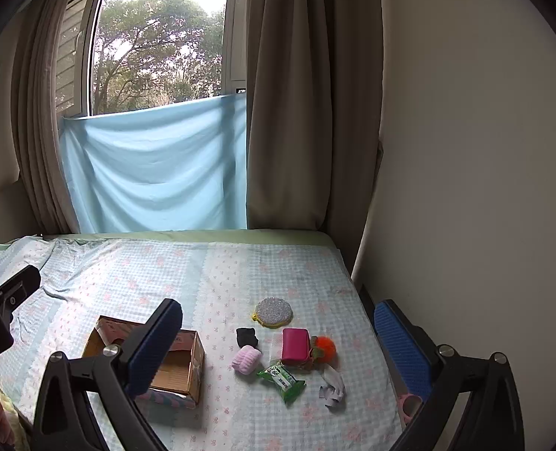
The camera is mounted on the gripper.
Taking depth into account, the orange pom-pom located at (x=325, y=349) and the wall located at (x=462, y=169) are fifty-eight centimetres apart.
The black sock roll located at (x=247, y=336) has a depth from the camera of fifty-five centimetres.
Of the magenta pouch located at (x=295, y=346) and the green packet located at (x=282, y=382), the more distant from the viewpoint is the magenta pouch.
As far as I can tell, the wall located at (x=462, y=169) is forty-three centimetres from the camera.
From the lens, the point at (x=340, y=408) is about thirty-nine centimetres away.
The Euclidean distance from the pink sock roll located at (x=246, y=360) to the black sock roll located at (x=247, y=336) measures eight centimetres.
Relative to the camera, the point at (x=150, y=155) sits at a depth of one hundred five centimetres.
